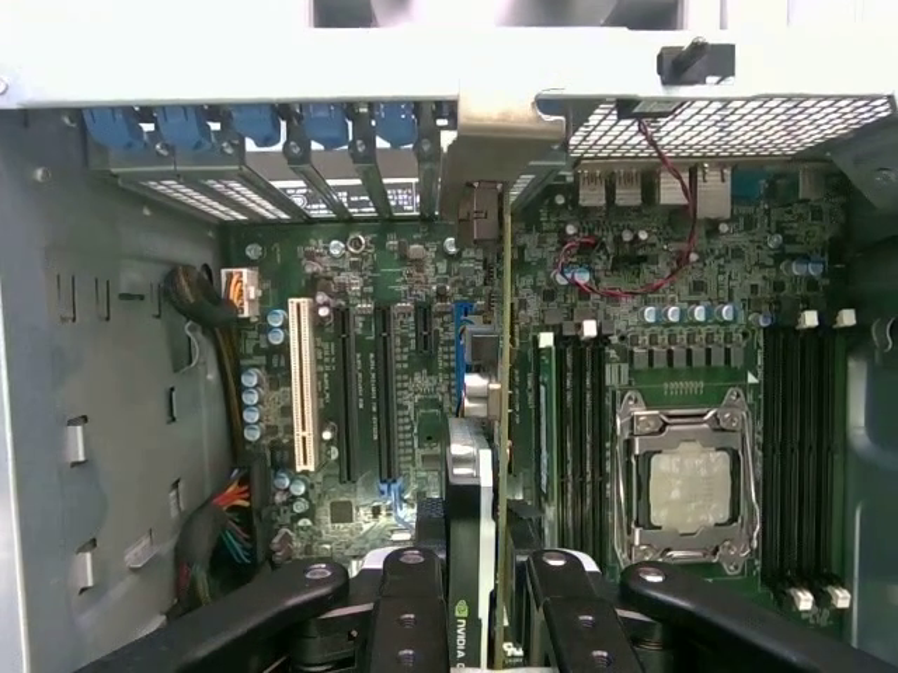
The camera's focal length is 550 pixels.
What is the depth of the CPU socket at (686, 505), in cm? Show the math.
Actual size ≈ 8.2 cm
Opposite edges: (686, 410), (686, 561)
Apparent size = 561 − 410 = 151 px
Depth = focal length × actual size / apparent size = 550 × 8.2 / 151 = 29.9 cm
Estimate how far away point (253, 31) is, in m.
0.128
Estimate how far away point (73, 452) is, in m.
0.161
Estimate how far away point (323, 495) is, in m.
0.286
